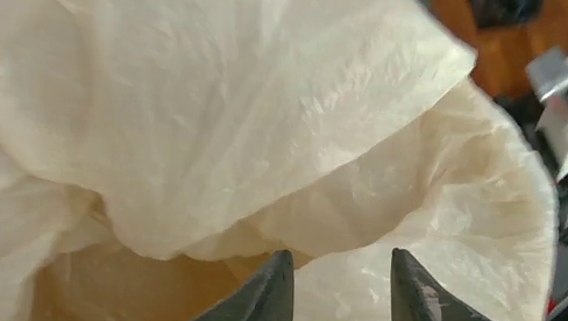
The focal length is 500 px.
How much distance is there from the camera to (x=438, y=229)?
20.2 cm

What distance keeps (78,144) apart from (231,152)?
0.182ft

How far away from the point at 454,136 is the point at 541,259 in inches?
2.48

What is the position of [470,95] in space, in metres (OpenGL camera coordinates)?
(0.078, 0.027, -0.204)

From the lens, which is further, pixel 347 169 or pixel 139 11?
pixel 347 169

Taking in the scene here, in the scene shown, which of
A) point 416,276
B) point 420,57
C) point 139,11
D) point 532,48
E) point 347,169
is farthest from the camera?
point 532,48

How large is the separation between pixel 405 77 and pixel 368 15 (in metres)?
0.027

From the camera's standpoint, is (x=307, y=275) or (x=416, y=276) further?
(x=307, y=275)

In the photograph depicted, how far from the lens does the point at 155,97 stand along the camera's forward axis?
18.4cm

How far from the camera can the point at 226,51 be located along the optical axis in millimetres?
187

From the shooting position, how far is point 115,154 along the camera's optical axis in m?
0.197

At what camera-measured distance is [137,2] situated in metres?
0.172

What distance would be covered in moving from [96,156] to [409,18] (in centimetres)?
13.0

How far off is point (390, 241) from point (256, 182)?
0.060 meters

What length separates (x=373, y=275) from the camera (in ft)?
0.644

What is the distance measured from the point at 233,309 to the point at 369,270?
11.1 centimetres

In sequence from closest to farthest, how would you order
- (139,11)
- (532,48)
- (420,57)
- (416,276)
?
(416,276) < (139,11) < (420,57) < (532,48)

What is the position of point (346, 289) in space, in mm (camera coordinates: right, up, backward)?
(25, -51, -194)

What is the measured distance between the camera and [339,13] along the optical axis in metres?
0.191

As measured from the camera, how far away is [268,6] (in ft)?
0.612

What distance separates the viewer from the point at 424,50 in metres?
0.195

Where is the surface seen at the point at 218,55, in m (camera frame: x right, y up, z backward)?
(-0.023, 0.037, -0.187)

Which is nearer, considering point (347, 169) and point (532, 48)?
point (347, 169)
